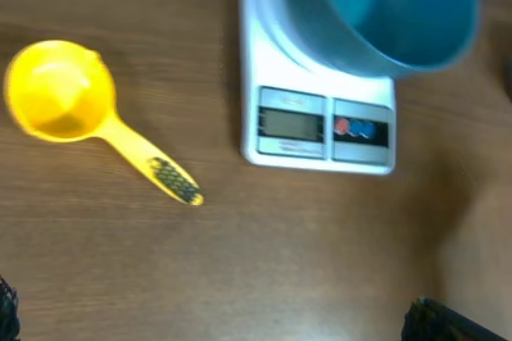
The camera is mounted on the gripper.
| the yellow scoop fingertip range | 23.6 cm |
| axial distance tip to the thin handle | 20.1 cm |
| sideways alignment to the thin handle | Left 5.6 cm |
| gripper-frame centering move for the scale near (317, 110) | Right 8.5 cm, then down 4.0 cm |
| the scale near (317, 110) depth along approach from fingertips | 27.2 cm |
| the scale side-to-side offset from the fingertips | Right 8.5 cm |
